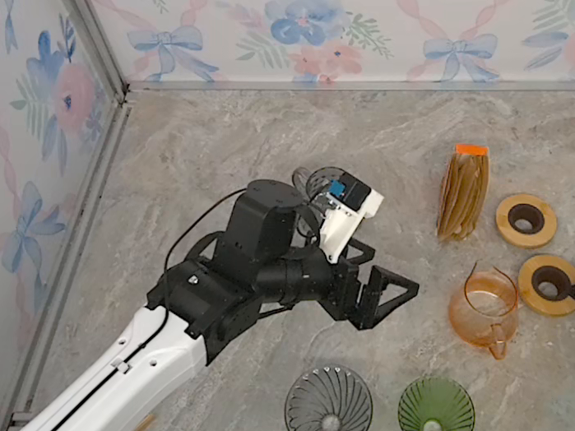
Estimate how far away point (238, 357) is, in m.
0.89
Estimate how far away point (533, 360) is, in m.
0.89
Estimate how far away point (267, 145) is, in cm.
115.2
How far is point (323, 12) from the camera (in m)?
1.16
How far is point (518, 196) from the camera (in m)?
1.07
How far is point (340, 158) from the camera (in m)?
1.13
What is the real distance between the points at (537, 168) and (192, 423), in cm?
70.5
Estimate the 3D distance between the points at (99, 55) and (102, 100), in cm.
10.3
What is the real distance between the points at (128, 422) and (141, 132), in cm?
77.8
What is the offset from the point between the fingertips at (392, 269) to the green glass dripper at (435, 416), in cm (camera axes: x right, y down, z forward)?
6.0, 21.6, 9.0
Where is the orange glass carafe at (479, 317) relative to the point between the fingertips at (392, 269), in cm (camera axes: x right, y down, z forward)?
13.9, 11.7, 21.5
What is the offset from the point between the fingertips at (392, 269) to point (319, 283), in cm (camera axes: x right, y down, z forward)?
-8.0, -0.2, -8.7
